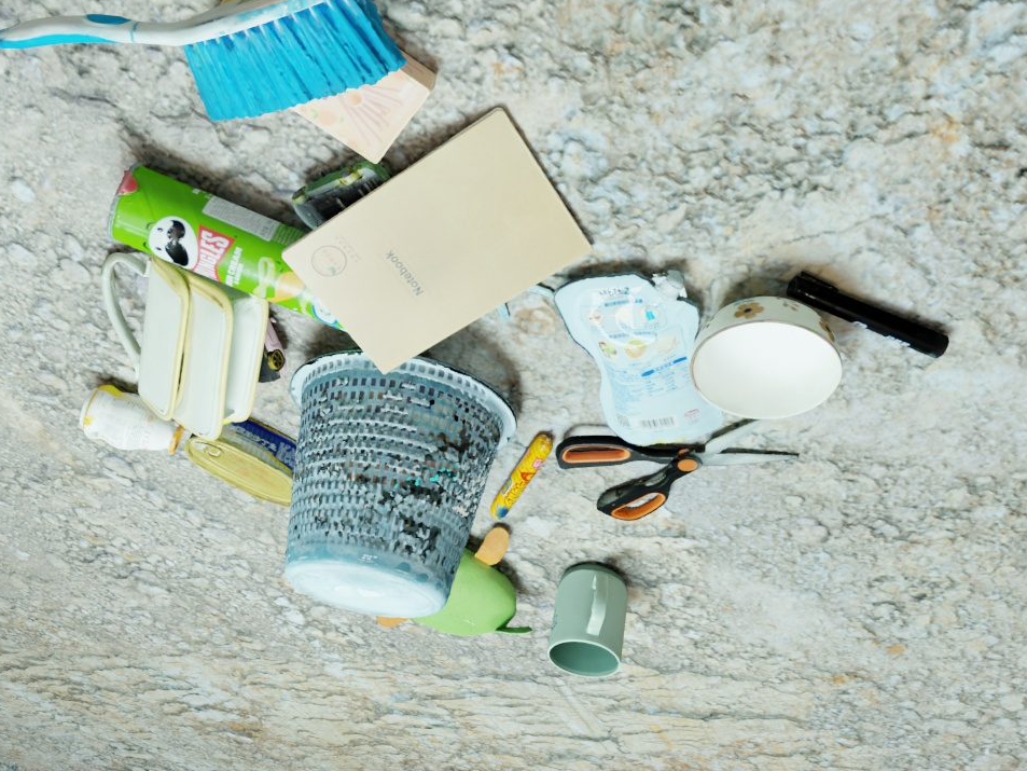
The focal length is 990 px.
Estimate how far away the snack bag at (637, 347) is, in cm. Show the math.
Opposite edges: (613, 274), (688, 442)
Physical size across the line of sight ≈ 15.9 cm
Size in pixels = √((688 − 613)² + (442 − 274)²) = 184 px
Depth = focal length × physical size / size in pixels = 990 × 15.9 / 184 = 85.5 cm
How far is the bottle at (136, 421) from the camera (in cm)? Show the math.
Opposite edges: (83, 405), (181, 442)
Physical size across the line of sight ≈ 11.6 cm
Size in pixels = √((181 − 83)² + (442 − 405)²) = 105 px
Depth = focal length × physical size / size in pixels = 990 × 11.6 / 105 = 109.4 cm
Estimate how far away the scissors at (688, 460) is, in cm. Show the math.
Opposite edges: (557, 460), (797, 454)
Physical size across the line of sight ≈ 23.6 cm
Size in pixels = √((797 − 557)² + (460 − 454)²) = 240 px
Depth = focal length × physical size / size in pixels = 990 × 23.6 / 240 = 97.3 cm
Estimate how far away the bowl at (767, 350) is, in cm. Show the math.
Opposite edges: (691, 359), (841, 359)
Physical size across the line of sight ≈ 12.1 cm
Size in pixels = 841 − 691 = 150 px
Depth = focal length × physical size / size in pixels = 990 × 12.1 / 150 = 79.9 cm
